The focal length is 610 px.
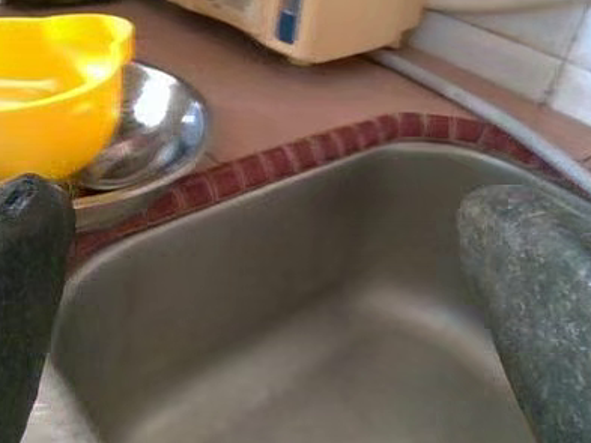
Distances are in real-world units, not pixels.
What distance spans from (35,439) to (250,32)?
0.33 meters

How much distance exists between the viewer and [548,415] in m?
0.08

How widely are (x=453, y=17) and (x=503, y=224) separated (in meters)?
0.44

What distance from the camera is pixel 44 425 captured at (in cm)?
15.2

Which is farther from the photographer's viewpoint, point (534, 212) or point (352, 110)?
point (352, 110)

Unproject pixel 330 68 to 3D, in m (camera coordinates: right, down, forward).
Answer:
(0.026, -0.117, 0.453)

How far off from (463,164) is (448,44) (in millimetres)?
145

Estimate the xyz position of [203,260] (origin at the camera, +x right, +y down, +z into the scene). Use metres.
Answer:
(-0.050, 0.021, 0.325)

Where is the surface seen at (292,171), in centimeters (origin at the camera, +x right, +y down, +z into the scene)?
(-0.2, -2.9, 34.8)

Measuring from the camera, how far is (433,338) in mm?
450

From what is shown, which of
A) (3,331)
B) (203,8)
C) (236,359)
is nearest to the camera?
(3,331)

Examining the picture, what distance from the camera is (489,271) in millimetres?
92

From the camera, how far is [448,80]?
1.543 feet

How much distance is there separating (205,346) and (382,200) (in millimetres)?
150

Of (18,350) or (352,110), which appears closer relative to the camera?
(18,350)

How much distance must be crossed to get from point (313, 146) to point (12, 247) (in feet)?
0.97

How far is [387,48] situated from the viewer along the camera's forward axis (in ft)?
1.61

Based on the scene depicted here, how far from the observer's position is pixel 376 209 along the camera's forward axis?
413 millimetres

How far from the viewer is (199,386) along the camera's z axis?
0.38 meters

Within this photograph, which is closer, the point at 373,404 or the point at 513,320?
the point at 513,320

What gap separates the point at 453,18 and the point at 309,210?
0.23 meters

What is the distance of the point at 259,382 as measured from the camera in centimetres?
40.2

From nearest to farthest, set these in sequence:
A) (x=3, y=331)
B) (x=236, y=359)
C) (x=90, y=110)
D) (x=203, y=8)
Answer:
(x=3, y=331)
(x=90, y=110)
(x=236, y=359)
(x=203, y=8)
